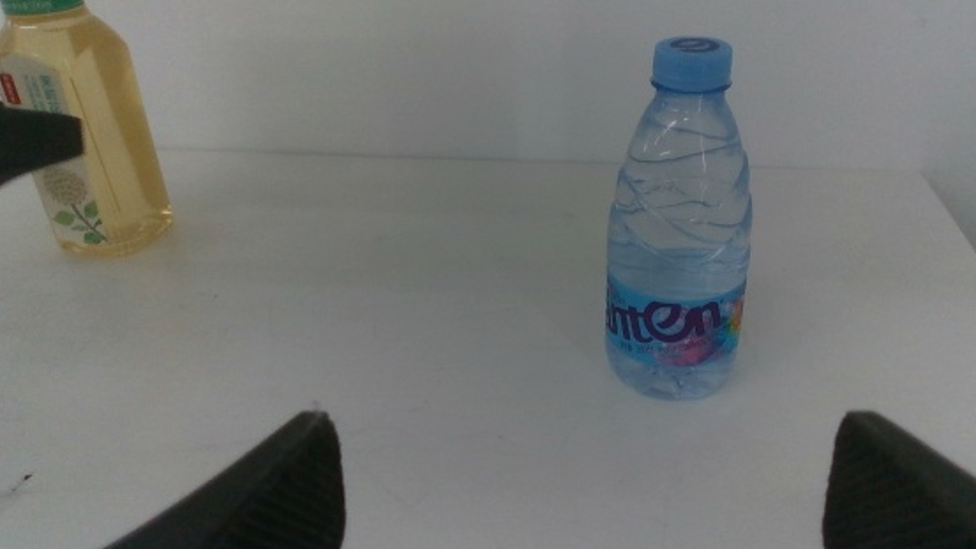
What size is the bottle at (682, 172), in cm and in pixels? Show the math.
Real span ≈ 16.5 cm
Edges: (670, 398), (690, 37)
Apparent span = √((690 − 670)² + (398 − 37)²) = 362 px
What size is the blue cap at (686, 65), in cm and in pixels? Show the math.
Real span ≈ 3.0 cm
Edges: (653, 65), (731, 65)
Apparent span = 731 − 653 = 78 px
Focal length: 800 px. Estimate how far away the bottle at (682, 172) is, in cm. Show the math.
Depth = focal length × real span / apparent span = 800 × 16.5 / 362 = 36.5 cm
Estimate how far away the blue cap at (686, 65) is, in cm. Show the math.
Depth = focal length × real span / apparent span = 800 × 3.0 / 78 = 30.8 cm
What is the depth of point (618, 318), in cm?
37.3
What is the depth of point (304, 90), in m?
0.627
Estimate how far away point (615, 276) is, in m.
0.369
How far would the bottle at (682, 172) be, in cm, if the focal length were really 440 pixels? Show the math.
Depth = focal length × real span / apparent span = 440 × 16.5 / 362 = 20.1 cm
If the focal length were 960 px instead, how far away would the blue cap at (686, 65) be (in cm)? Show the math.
Depth = focal length × real span / apparent span = 960 × 3.0 / 78 = 36.9 cm
